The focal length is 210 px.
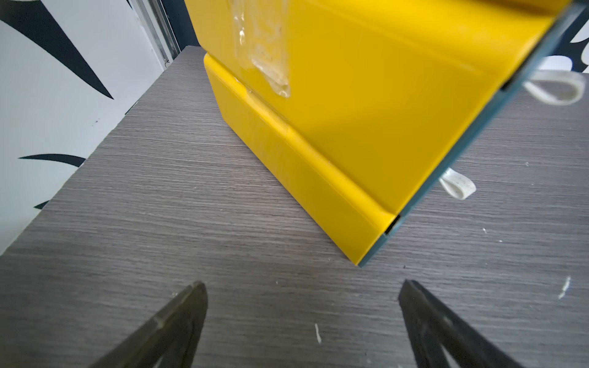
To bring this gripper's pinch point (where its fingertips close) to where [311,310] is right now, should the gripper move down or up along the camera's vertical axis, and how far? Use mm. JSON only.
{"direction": "down", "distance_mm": 35}

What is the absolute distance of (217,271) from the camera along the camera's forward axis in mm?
154

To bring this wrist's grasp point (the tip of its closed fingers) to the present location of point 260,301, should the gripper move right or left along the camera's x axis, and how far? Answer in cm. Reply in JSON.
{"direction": "left", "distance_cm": 2.7}

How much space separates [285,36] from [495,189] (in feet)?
0.77

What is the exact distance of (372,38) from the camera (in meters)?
0.06

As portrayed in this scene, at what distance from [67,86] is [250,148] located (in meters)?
0.25

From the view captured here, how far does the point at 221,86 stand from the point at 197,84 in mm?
159

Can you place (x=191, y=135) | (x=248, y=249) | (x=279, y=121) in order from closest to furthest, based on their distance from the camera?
1. (x=279, y=121)
2. (x=248, y=249)
3. (x=191, y=135)

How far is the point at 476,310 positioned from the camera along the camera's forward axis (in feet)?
0.47

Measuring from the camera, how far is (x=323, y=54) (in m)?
0.08

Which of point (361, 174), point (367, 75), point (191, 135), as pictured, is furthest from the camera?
point (191, 135)

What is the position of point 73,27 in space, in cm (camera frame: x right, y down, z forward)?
(-28.1, -17.4, 25.5)

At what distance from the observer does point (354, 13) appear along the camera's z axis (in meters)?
0.07

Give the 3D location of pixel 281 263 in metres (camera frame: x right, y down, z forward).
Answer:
(-0.013, 0.062, 0.159)

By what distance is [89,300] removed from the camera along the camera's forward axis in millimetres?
140

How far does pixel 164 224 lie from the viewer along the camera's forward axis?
175mm

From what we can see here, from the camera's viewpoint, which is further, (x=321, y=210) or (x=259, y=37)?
(x=321, y=210)

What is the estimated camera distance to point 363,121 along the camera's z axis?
8.2cm

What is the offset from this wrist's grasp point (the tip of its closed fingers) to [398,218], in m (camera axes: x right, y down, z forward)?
(0.048, -0.032, 0.005)

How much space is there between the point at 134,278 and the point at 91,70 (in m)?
0.29

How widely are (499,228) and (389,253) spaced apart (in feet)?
0.34

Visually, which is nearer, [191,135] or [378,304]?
[378,304]

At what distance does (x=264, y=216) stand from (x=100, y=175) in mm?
172

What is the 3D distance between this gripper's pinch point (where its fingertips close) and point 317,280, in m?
0.06

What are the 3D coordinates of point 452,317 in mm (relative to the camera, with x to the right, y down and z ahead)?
(51, 44, 69)

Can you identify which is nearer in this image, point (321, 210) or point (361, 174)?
point (361, 174)

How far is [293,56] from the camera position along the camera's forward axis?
0.313 feet
